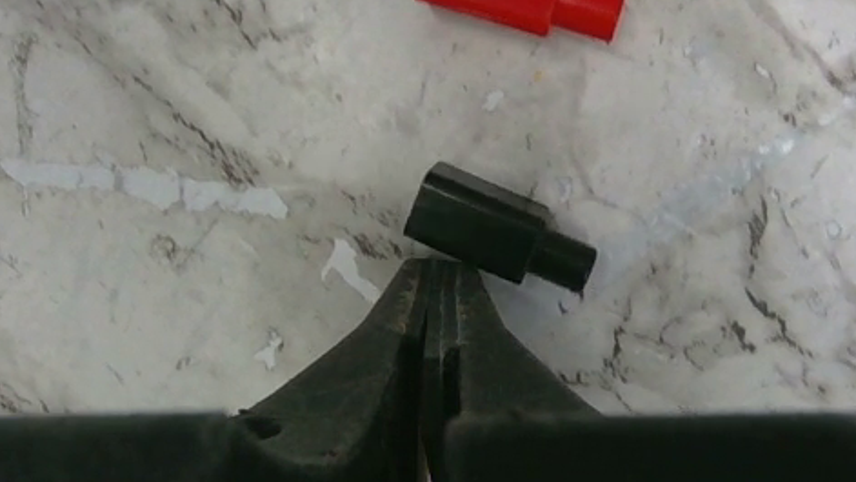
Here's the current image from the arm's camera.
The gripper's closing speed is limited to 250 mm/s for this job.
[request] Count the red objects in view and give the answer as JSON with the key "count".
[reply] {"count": 1}
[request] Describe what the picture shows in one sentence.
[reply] A dark gripper is positioned at a small black block-like piece with a narrower end on a worn, marbled surface, with part of a red piece at the top edge.
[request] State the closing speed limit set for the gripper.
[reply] The gripper's closing speed limit is 250 mm/s.
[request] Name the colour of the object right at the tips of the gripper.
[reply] Black
[request] I'm curious how wide the black pen cap at (498,228) is.
[reply] 0.015 m
[request] The black pen cap at (498,228) is how far from the camera?
[reply] 0.139 m
